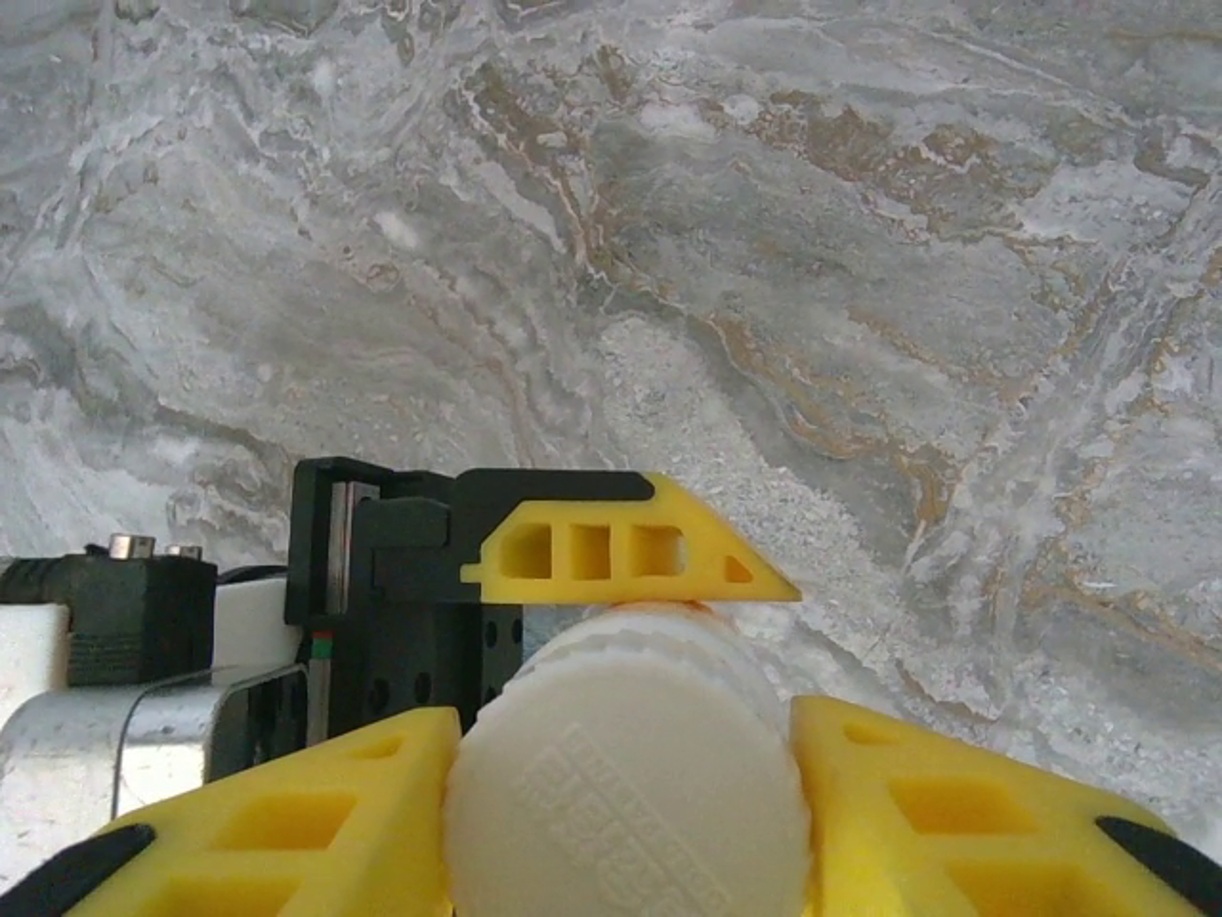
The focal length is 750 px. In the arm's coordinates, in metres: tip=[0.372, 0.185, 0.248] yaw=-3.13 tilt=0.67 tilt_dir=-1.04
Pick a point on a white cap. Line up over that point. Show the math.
White cap: pixel (625, 784)
Spot straight below the gripper: (622, 741)
Gap right in the picture ≈ 0.007 m
Gap up in the picture ≈ 0.001 m
Picture right, in the arm's axes = (cos(yaw), sin(yaw)) = (cos(-3.13), sin(-3.13)) = (-1.000, -0.012)
Picture up, in the arm's axes = (-sin(yaw), cos(yaw)) = (0.012, -1.000)
Move = gap right × picture right + gap up × picture up = 0.007 × (-1.000, -0.012) + 0.001 × (0.012, -1.000) = (-0.007, -0.001) m
Goal = tip + move = (0.372, 0.185) + (-0.007, -0.001) = (0.365, 0.184) m
Distance to move = √((-0.007)² + (-0.001)²) = 0.007 m
Lined up to begin with (within 0.02 m)? 0.007 < 0.02, so yes
